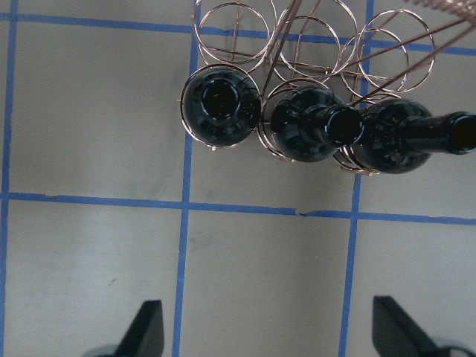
how far from the bottle at (400, 137) are the gripper tips right now
(in centimeters) Format: JSON
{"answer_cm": 20.9}
